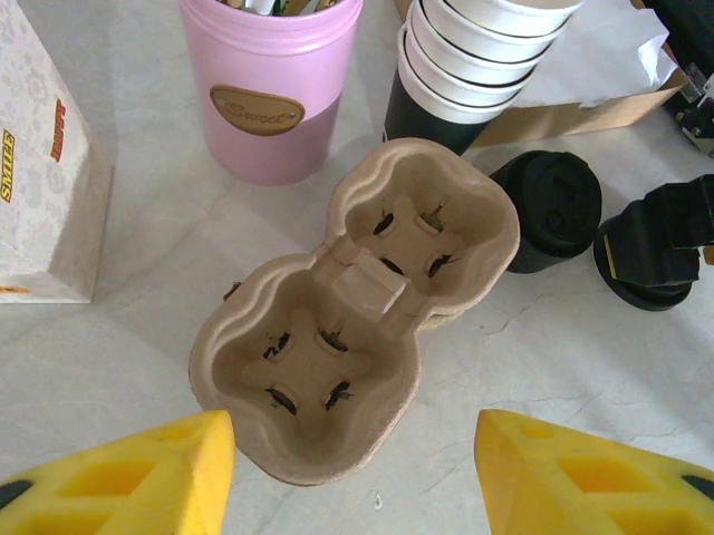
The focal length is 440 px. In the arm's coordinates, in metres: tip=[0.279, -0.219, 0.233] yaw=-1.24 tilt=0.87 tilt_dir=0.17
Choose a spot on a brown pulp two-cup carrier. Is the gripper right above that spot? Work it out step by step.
Brown pulp two-cup carrier: pixel (357, 301)
Where the gripper would land: (300, 445)
Offset right in the image ≈ 0.028 m
Offset up in the image ≈ 0.074 m
Image right, in the arm's axes = (cos(yaw), sin(yaw)) = (cos(-1.24), sin(-1.24)) = (0.325, -0.946)
Image up, in the arm's axes = (-sin(yaw), cos(yaw)) = (0.946, 0.325)
Move = offset right × image right + offset up × image up = 0.028 × (0.325, -0.946) + 0.074 × (0.946, 0.325) = (0.079, -0.002) m
Goal = tip + move = (0.279, -0.219) + (0.079, -0.002) = (0.358, -0.221) m
Length of the move = √(0.079² + (-0.002)²) = 0.079 m
Lined up (within 0.02 m)? 0.079 ≥ 0.02, so no
